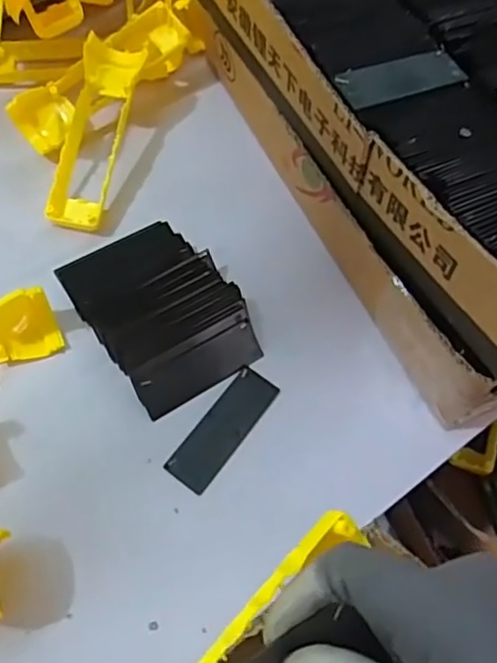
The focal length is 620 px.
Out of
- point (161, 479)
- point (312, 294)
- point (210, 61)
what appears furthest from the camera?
point (210, 61)

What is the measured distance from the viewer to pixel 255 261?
48.3 cm

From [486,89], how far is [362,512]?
288 millimetres

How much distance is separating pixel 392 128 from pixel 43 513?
0.317 metres

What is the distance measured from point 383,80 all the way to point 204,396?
0.234 metres

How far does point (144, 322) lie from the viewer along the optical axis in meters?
0.425

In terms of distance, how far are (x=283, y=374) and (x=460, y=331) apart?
12.6cm

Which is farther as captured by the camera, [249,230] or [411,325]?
[249,230]

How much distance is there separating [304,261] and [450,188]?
154 millimetres

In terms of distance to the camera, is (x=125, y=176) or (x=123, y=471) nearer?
(x=123, y=471)

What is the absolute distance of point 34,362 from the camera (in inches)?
16.70

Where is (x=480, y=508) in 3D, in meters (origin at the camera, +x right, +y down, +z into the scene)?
(0.226, 0.173, 0.611)

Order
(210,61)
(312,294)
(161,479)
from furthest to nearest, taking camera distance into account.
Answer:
(210,61), (312,294), (161,479)

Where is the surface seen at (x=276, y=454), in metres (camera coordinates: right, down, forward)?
(0.019, 0.082, 0.411)

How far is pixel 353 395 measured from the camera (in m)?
0.440

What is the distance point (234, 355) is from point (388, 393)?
0.369 ft

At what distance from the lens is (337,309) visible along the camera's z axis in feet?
1.554

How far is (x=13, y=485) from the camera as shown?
38.6 centimetres

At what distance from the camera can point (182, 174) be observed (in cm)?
51.6

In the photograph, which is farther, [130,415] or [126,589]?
[130,415]

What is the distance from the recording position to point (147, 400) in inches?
16.17

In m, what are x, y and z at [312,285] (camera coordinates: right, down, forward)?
(0.049, -0.035, 0.481)

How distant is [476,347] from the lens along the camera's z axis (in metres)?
0.367
